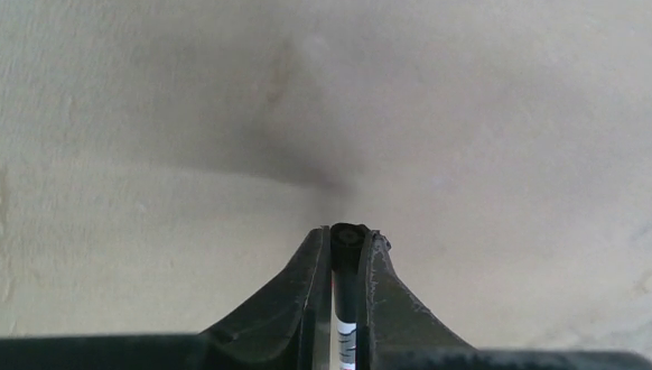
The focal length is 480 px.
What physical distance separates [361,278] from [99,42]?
8.1 cm

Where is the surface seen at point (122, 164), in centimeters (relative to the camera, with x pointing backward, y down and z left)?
(-14.0, -0.6, 5.6)

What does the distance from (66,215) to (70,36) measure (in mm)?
58

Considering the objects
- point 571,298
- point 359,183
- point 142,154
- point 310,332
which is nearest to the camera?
point 310,332

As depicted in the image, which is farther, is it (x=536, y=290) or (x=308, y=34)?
(x=536, y=290)

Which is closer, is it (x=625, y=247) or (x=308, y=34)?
(x=308, y=34)

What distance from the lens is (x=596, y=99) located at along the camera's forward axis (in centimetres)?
16.6

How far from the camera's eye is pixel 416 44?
13.4 centimetres

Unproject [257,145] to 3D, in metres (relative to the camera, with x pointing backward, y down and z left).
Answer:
(-0.146, -0.012, 0.020)

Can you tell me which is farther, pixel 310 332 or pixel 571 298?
pixel 571 298

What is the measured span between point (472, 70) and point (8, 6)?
11.9 cm

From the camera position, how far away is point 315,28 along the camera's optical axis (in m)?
0.12

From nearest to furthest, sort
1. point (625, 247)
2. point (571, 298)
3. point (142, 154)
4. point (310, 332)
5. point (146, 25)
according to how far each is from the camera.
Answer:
point (310, 332) → point (146, 25) → point (142, 154) → point (625, 247) → point (571, 298)

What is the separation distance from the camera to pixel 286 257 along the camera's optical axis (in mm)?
186

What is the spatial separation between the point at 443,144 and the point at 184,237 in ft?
0.30

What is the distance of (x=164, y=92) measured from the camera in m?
0.13

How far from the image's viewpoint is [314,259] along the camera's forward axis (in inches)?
4.56

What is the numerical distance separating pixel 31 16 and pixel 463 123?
0.12 meters

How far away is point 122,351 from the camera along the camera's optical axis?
1.38 inches

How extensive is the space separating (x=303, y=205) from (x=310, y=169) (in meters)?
0.02

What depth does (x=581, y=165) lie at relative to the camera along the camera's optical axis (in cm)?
19.1

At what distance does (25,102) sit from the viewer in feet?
0.40

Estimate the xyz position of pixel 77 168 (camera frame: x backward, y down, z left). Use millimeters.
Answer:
(-138, -5, 67)
